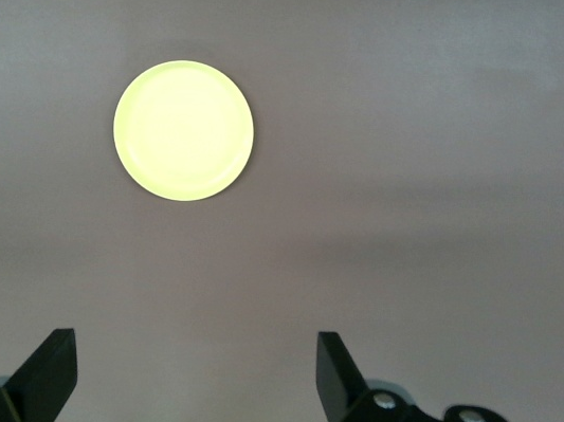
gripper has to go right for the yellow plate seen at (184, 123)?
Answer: no
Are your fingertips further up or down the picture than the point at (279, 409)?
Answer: up
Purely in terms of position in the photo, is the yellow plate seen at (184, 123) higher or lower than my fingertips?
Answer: higher
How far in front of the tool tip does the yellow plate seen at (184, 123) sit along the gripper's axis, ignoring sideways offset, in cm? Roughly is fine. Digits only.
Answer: 40
